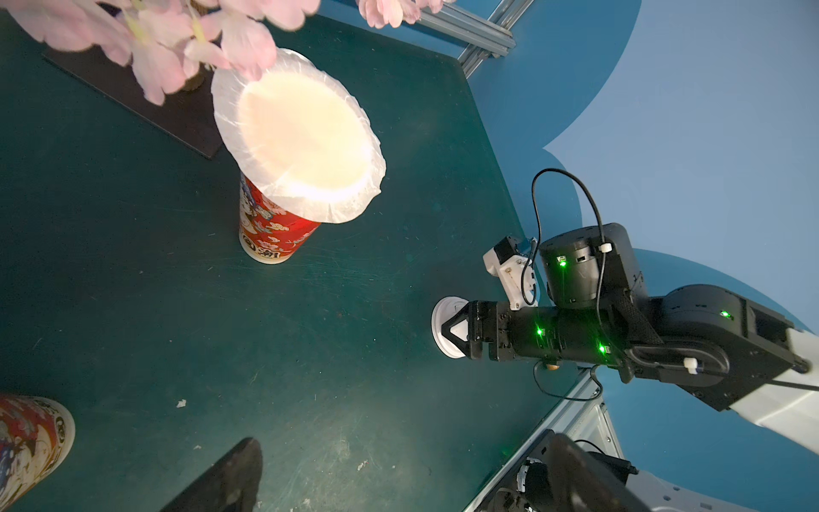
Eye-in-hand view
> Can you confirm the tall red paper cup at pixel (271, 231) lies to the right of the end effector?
no
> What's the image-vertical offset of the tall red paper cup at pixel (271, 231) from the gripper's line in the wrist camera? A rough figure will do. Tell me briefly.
11 millimetres up.
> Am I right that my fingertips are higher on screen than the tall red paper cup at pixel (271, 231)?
No.
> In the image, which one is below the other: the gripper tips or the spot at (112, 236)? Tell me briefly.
In the image, the gripper tips are below the spot at (112, 236).
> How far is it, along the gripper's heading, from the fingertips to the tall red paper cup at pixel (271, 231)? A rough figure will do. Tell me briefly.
Around 163 millimetres to go.
